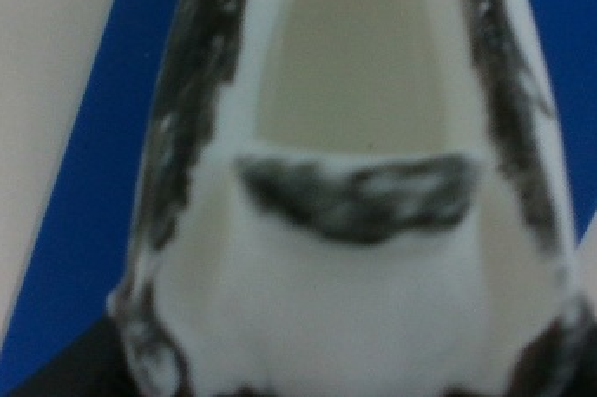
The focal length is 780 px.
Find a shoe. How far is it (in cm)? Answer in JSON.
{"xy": [347, 300], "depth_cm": 8.7}
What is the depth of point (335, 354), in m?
0.08
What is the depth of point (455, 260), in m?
0.09
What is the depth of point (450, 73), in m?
0.13
